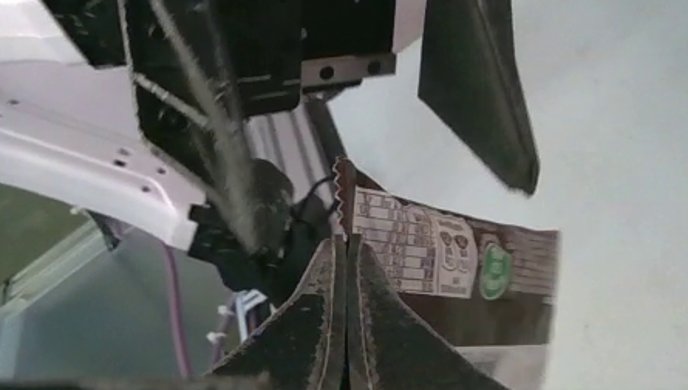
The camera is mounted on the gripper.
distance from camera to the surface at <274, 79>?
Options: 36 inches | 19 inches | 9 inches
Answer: 9 inches
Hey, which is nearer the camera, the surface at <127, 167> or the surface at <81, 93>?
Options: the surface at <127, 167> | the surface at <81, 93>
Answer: the surface at <127, 167>
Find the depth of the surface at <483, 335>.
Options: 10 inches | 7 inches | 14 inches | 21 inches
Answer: 7 inches
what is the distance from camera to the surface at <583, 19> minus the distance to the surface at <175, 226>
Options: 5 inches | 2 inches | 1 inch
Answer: 5 inches
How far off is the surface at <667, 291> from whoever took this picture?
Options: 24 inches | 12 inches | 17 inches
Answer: 17 inches
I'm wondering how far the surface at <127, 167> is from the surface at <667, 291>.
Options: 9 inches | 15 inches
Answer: 15 inches
